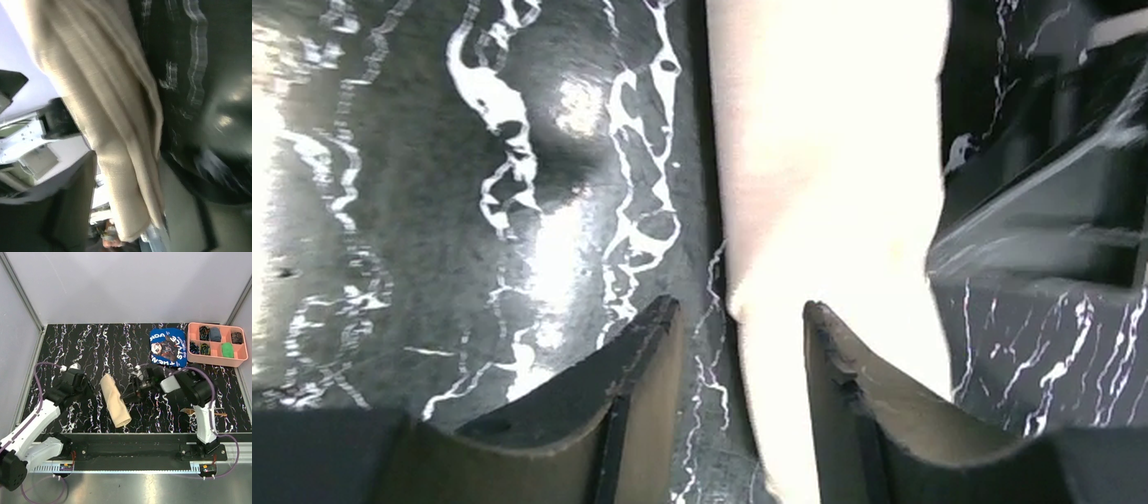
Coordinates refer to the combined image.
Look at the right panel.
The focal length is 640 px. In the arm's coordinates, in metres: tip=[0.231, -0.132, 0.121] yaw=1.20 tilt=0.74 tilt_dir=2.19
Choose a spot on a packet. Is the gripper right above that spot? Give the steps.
Packet: pixel (826, 77)
Where the gripper would land: (619, 210)
Gap right in the image ≈ 0.065 m
Gap up in the image ≈ 0.050 m
Image right, in the arm's axes = (cos(yaw), sin(yaw)) = (cos(1.20), sin(1.20)) = (0.362, 0.932)
Image up, in the arm's axes = (-sin(yaw), cos(yaw)) = (-0.932, 0.362)
Move = gap right × image right + gap up × image up = 0.065 × (0.362, 0.932) + 0.050 × (-0.932, 0.362) = (-0.023, 0.079) m
Goal = tip + move = (0.231, -0.132) + (-0.023, 0.079) = (0.208, -0.053) m
Length of the move = √((-0.023)² + 0.079²) = 0.082 m
Lined up (within 0.02 m)? 0.082 ≥ 0.02, so no
